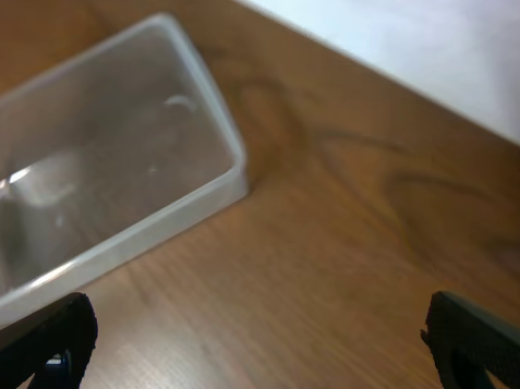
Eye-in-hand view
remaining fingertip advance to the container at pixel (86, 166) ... 31.4cm.
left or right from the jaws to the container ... Left.
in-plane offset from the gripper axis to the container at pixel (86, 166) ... 19.8cm left, then 7.3cm down.
